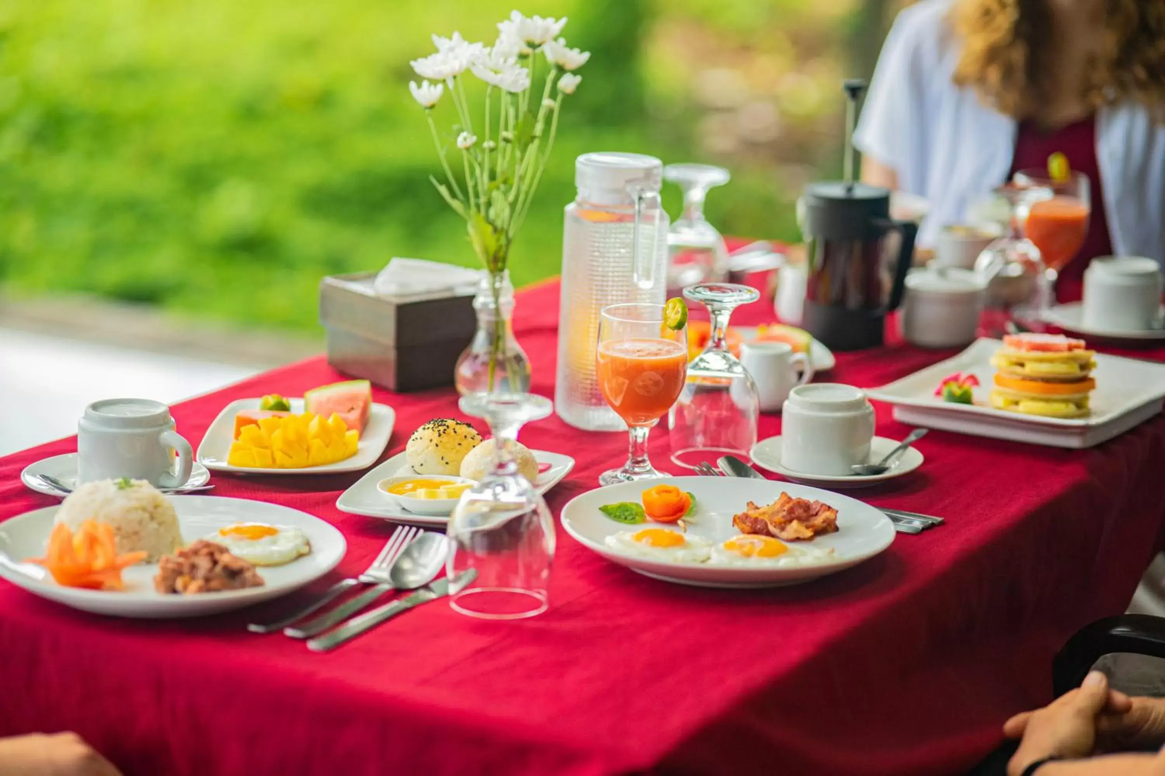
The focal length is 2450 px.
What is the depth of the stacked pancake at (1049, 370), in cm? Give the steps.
Edges: (991, 363), (1096, 363)
Actual span ≈ 10.2 cm
Span in the image = 1096 - 991 = 105 px
Depth = focal length · actual span / span in the image = 2450 · 10.2 / 105 = 238.0 cm
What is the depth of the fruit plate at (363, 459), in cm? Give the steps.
Edges: (203, 435), (392, 435)
Actual span ≈ 17.3 cm
Span in the image = 392 - 203 = 189 px
Depth = focal length · actual span / span in the image = 2450 · 17.3 / 189 = 224.3 cm
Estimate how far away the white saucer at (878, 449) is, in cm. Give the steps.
Edges: (751, 461), (923, 461)
Actual span ≈ 15.8 cm
Span in the image = 923 - 751 = 172 px
Depth = focal length · actual span / span in the image = 2450 · 15.8 / 172 = 225.1 cm
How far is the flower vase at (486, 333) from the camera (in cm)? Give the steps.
Edges: (485, 275), (491, 390)
Actual span ≈ 9.6 cm
Span in the image = √((491 - 485)² + (390 - 275)²) = 115 px
Depth = focal length · actual span / span in the image = 2450 · 9.6 / 115 = 204.5 cm
